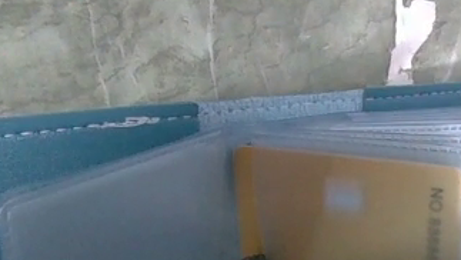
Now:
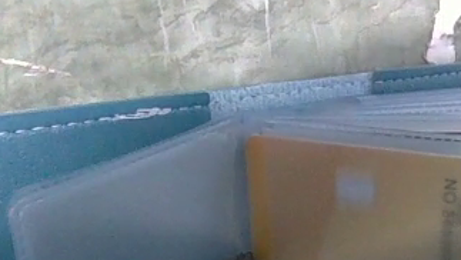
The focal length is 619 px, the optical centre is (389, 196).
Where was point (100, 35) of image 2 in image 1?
[36, 94]
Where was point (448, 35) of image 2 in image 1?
[406, 69]
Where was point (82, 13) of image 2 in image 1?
[15, 74]
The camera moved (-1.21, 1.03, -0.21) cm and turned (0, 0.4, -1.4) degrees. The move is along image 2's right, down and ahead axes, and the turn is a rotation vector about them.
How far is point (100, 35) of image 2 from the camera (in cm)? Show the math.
Same point in image 1: (36, 94)
Lens distortion: small
With the camera's turn undone = (36, 94) rotated by (0, -0.4, 1.4) degrees = (33, 85)
Parallax in x = 33 − 100 = -67 px
Pixels from centre = 33 − 389 = -356 px
Depth = (focal length × move right − pixels from centre × move ahead) / parallax = (619 × (-1.21) − (-356) × (-0.21)) / (-67) = (-748.99 − 74.76) / (-67) = -823.75 / (-67) = 12.3 cm
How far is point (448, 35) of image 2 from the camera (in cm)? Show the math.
Same point in image 1: (406, 69)
Lens distortion: small
With the camera's turn undone = (406, 69) rotated by (0, -0.4, 1.4) degrees = (405, 69)
Parallax in x = 405 − 448 = -43 px
Pixels from centre = 405 − 389 = 16 px
Depth = (focal length × move right − pixels from centre × move ahead) / parallax = (619 × (-1.21) − 16 × (-0.21)) / (-43) = (-748.99 − (-3.36)) / (-43) = -745.63 / (-43) = 17.3 cm
